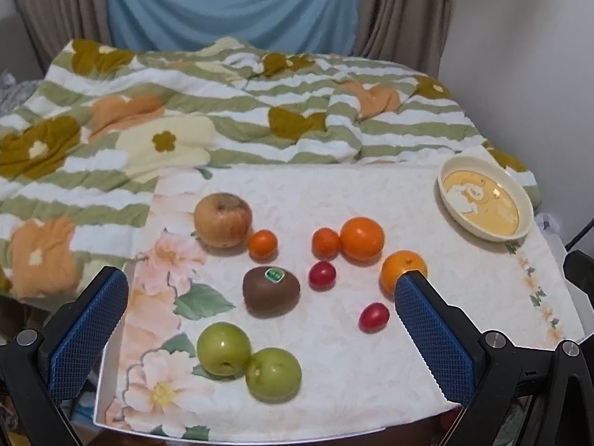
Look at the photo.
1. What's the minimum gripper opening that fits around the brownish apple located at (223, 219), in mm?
70mm
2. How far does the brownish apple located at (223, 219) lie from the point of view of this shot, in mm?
362mm
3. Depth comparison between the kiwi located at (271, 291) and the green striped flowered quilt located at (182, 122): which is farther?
the green striped flowered quilt
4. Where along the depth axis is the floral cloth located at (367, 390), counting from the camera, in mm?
262mm
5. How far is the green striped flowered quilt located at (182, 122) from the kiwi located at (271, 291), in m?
0.659m
